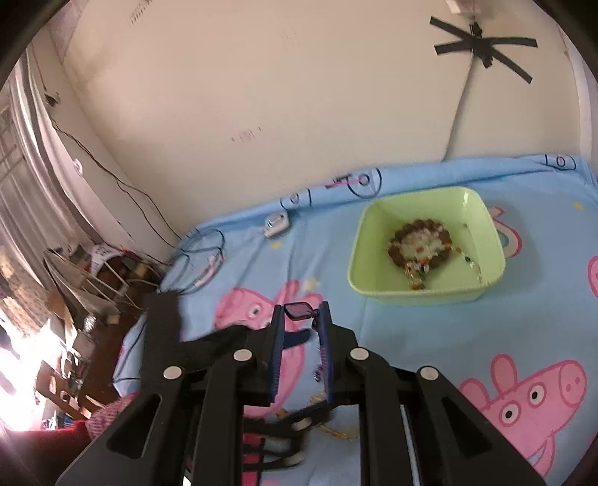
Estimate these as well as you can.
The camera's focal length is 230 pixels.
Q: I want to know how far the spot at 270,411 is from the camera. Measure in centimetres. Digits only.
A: 22.6
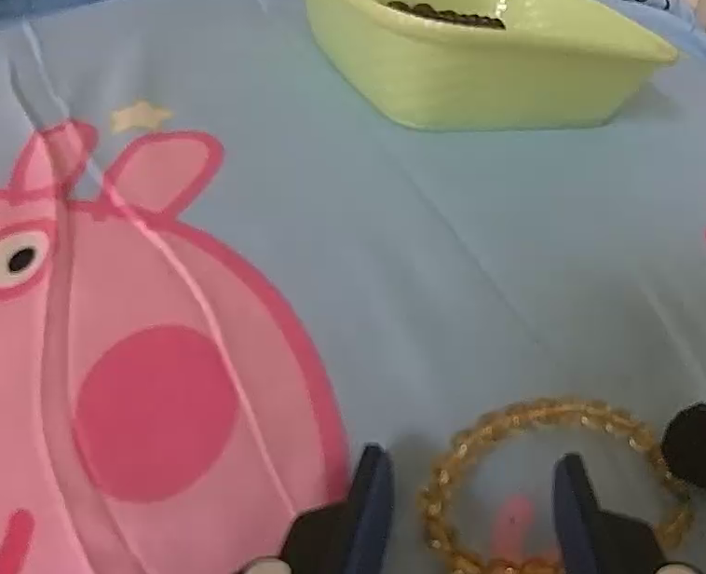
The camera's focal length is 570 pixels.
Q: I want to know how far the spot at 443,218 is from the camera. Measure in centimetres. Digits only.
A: 19.6
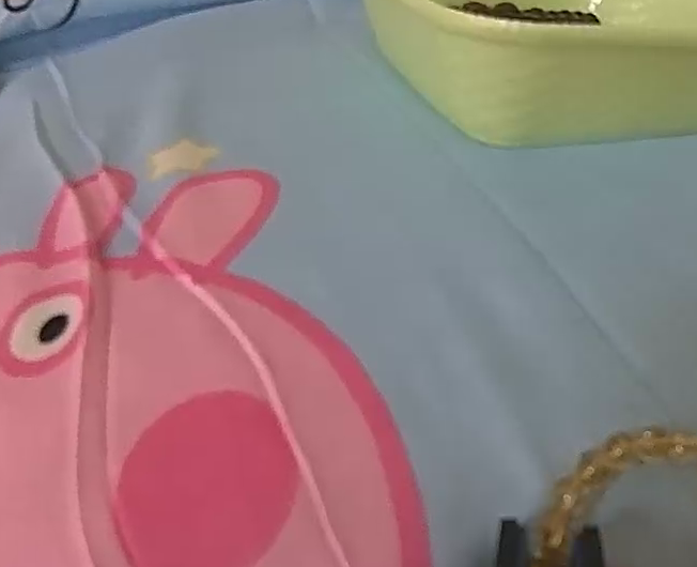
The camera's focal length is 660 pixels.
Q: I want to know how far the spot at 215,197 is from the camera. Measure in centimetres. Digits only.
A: 21.6
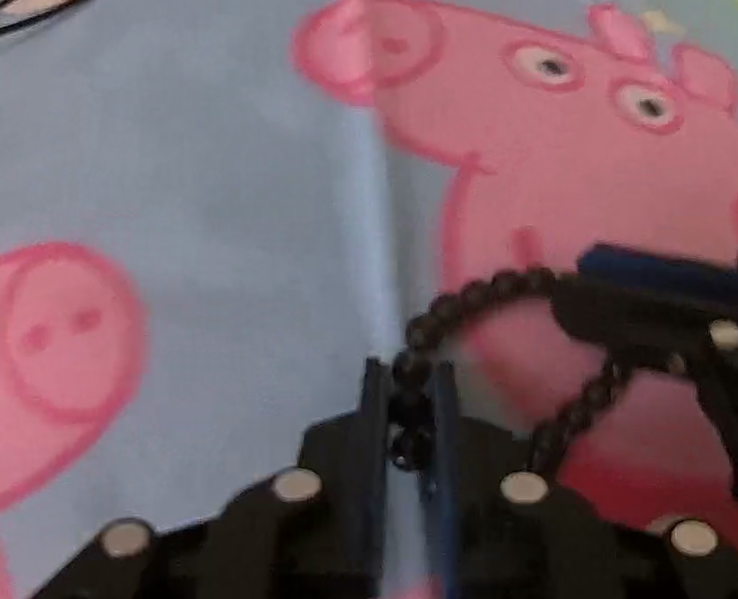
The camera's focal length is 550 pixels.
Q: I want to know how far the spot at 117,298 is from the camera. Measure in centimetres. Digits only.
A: 13.5
